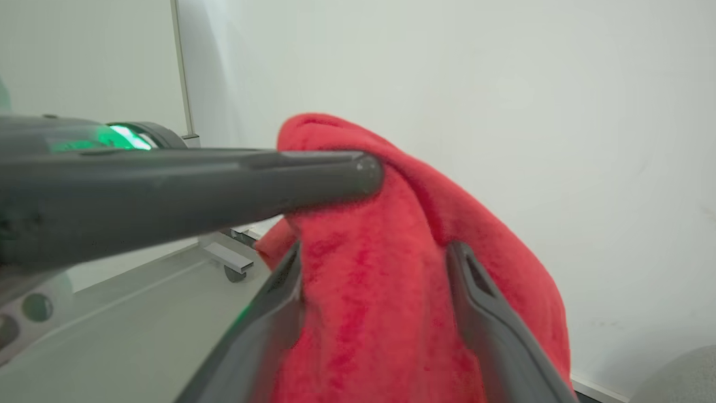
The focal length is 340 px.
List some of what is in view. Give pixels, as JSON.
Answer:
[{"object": "red fabric", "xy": [373, 310]}]

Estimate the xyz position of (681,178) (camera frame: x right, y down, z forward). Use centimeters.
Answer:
(43.9, -3.3, 40.8)

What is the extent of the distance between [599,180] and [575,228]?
0.277ft

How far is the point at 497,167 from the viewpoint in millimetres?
564

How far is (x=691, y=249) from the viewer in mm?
416

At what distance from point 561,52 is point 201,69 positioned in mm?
947

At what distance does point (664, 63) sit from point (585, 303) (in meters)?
0.378

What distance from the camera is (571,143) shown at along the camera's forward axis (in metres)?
0.485

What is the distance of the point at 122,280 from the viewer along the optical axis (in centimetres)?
78.7

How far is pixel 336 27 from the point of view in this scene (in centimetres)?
69.5

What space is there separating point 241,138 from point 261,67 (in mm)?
218

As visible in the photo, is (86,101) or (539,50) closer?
(539,50)

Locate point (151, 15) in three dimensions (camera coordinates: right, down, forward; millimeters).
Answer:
(-370, -333, 638)

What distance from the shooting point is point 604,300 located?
50.6cm

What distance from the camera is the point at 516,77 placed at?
1.676 feet

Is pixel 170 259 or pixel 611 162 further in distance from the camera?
pixel 170 259

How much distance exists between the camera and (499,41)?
0.514 metres

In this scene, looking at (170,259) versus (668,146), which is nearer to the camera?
(668,146)
